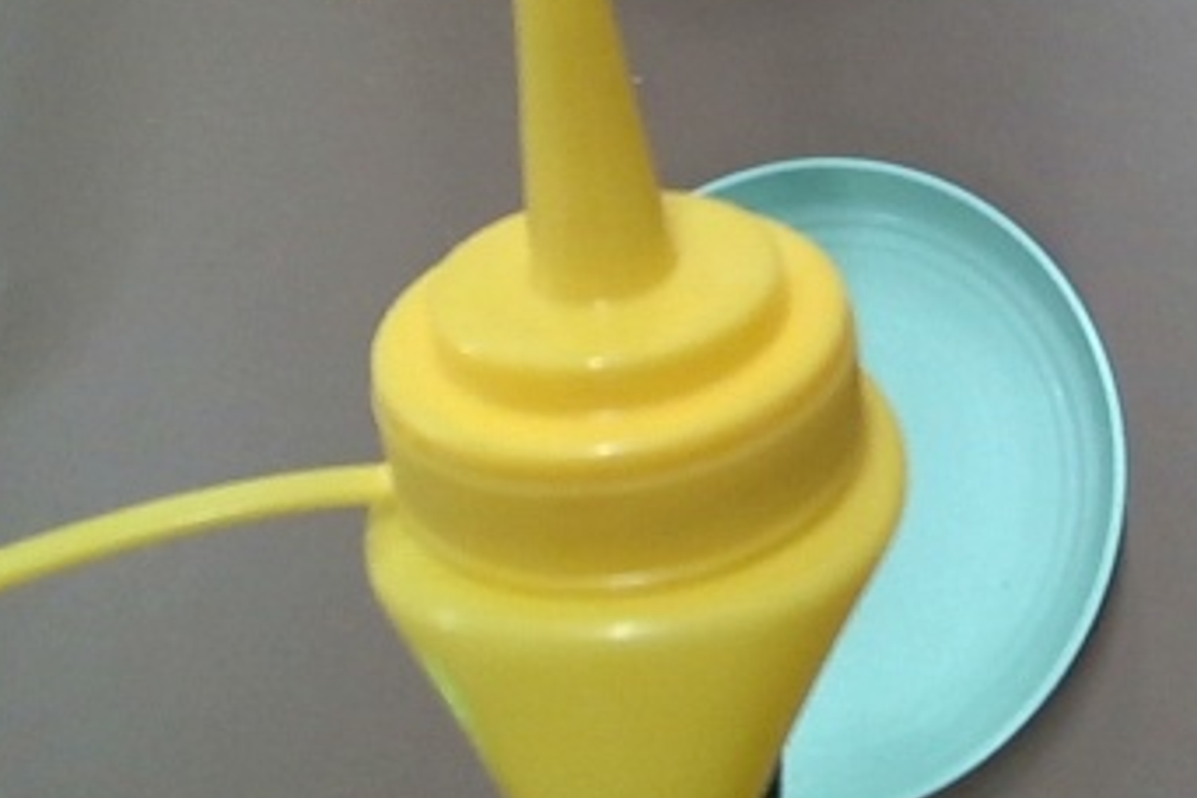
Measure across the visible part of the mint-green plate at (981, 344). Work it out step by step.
Real size ≈ 17.4 cm
Edges: (899, 170), (972, 767)
Size in the image = √((972 − 899)² + (767 − 170)²) = 601 px
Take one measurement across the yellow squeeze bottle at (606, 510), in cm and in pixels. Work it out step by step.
Real size ≈ 3.5 cm
Edges: (381, 438), (854, 590)
Size in the image = √((854 − 381)² + (590 − 438)²) = 497 px
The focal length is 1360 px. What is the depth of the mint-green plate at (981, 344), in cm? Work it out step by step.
Distance from the camera = focal length × real size ÷ size in the image = 1360 × 17.4 ÷ 601 = 39.4 cm
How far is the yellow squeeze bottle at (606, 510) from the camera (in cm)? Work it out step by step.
Distance from the camera = focal length × real size ÷ size in the image = 1360 × 3.5 ÷ 497 = 9.6 cm
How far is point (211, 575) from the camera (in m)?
0.50
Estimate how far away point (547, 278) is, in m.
0.10
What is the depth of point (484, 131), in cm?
51.5
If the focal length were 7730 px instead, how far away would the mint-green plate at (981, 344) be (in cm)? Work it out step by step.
Distance from the camera = focal length × real size ÷ size in the image = 7730 × 17.4 ÷ 601 = 223.8 cm
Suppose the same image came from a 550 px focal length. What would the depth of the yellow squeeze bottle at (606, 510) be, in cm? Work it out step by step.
Distance from the camera = focal length × real size ÷ size in the image = 550 × 3.5 ÷ 497 = 3.9 cm
